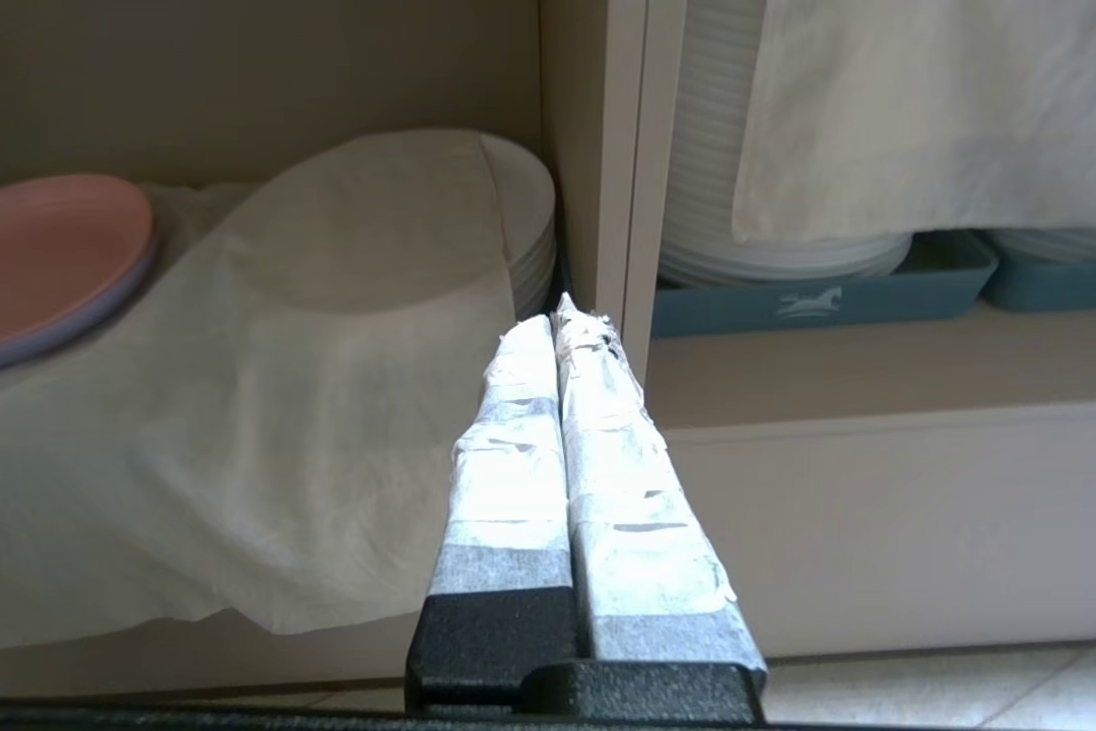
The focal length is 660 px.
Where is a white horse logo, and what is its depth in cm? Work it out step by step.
Location: (820, 306)
Edges: (778, 310), (838, 300)
Span in the image = sqrt((838 - 778)^2 + (310 - 300)^2) = 61 px
Physical span: about 4.0 cm
Distance from the camera = focal length * physical span / span in the image = 660 * 4.0 / 61 = 43.3 cm
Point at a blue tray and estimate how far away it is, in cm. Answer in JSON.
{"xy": [933, 285], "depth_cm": 43.2}
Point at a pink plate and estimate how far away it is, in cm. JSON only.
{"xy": [17, 267], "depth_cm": 44.9}
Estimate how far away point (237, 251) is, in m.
0.435
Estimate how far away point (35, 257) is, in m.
0.454
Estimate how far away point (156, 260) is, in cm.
42.9
